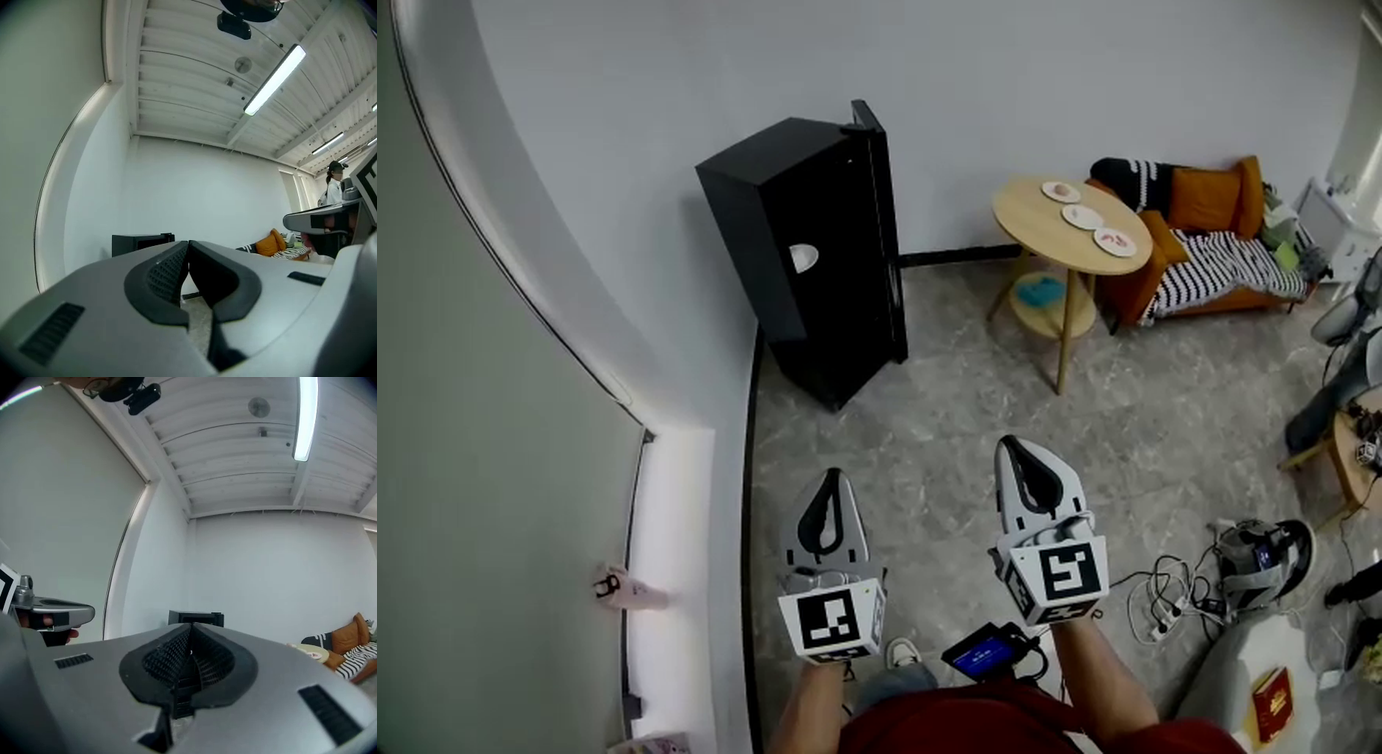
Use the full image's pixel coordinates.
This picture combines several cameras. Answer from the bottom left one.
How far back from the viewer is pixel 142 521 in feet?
3.565

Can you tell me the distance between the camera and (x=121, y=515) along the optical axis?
3.441 feet

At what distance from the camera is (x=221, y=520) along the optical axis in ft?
6.959

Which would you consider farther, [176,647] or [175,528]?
[175,528]

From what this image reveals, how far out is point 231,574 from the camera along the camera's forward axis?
1.735 meters

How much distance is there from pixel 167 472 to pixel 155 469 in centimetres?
21.6

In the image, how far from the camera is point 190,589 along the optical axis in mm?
1861

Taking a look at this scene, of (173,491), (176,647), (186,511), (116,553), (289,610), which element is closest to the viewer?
(176,647)

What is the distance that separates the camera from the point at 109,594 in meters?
0.908

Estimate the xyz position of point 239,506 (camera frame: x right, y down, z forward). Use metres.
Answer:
(0.956, -1.118, 1.864)

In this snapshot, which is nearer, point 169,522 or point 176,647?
point 176,647

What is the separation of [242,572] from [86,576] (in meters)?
1.950

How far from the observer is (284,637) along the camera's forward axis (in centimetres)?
113.6

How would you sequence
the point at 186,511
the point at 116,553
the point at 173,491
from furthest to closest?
the point at 186,511, the point at 173,491, the point at 116,553

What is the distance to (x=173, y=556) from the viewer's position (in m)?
1.665

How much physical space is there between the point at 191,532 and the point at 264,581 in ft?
5.163

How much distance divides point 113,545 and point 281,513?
9.106 feet

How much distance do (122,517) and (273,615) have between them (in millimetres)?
2312

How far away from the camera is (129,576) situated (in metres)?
0.893

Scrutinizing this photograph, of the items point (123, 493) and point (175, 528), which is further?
point (175, 528)

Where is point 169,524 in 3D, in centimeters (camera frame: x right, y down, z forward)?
(-27.6, -60.2, 156.6)

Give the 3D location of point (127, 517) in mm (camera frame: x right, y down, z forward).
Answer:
(-691, -542, 1119)

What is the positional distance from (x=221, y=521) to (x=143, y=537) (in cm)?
162.6
